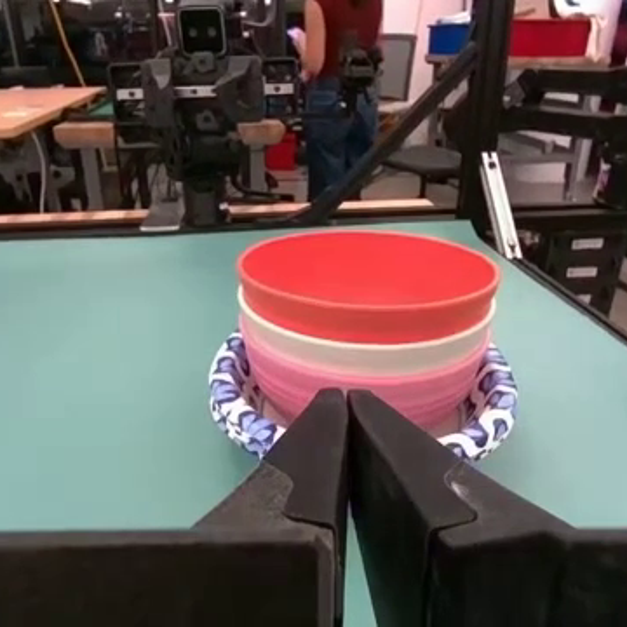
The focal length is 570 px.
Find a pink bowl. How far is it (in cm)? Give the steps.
Location: (429, 392)
Endpoints: (258, 384), (474, 383)
Span in pixels = √((474 - 258)² + (384 - 383)²) = 216 px
Actual span ≈ 11.8 cm
Depth = focal length · actual span / span in pixels = 570 · 11.8 / 216 = 31.1 cm
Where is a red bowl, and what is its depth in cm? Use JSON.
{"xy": [350, 286], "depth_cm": 39.7}
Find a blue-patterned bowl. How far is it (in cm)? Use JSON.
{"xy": [239, 403], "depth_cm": 30.6}
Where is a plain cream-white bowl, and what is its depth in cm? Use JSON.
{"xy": [370, 359], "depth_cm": 27.7}
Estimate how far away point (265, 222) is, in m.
0.788
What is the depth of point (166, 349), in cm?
47.8
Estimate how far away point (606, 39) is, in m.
3.511
